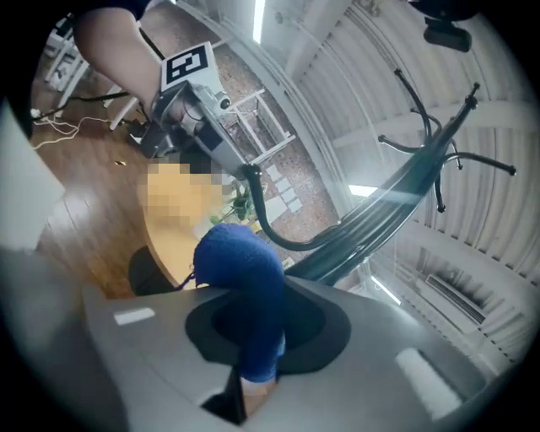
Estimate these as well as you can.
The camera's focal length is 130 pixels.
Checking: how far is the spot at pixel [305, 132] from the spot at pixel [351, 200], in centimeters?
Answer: 178.5
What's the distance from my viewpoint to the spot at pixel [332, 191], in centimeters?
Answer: 290.2
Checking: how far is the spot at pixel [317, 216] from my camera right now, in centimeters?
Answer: 309.6
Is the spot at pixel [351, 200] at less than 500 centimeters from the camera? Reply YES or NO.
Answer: YES
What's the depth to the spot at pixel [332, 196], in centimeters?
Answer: 293.4
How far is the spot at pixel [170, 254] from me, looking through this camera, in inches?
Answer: 11.0
